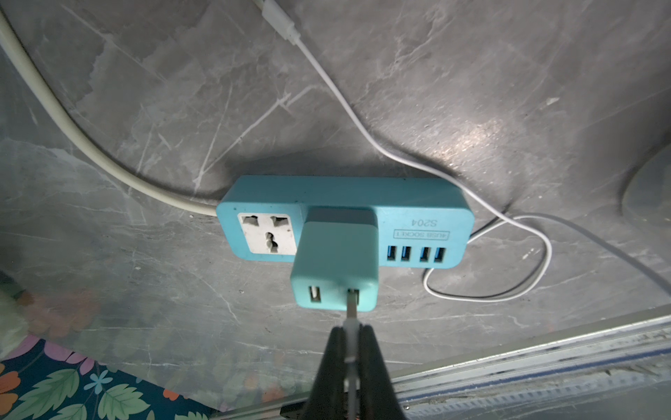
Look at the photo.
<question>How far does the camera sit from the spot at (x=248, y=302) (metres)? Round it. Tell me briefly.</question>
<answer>From the viewpoint of this photo, the spot at (x=248, y=302) is 0.25m away.</answer>
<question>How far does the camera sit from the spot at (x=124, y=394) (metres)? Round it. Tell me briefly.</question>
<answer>From the viewpoint of this photo, the spot at (x=124, y=394) is 0.43m away.</answer>
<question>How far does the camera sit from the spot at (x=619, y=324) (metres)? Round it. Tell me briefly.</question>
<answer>From the viewpoint of this photo, the spot at (x=619, y=324) is 0.22m away.</answer>
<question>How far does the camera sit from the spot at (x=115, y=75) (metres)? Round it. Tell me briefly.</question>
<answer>From the viewpoint of this photo, the spot at (x=115, y=75) is 0.14m away.</answer>
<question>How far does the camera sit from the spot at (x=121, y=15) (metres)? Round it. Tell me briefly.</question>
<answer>From the viewpoint of this photo, the spot at (x=121, y=15) is 0.12m away.</answer>
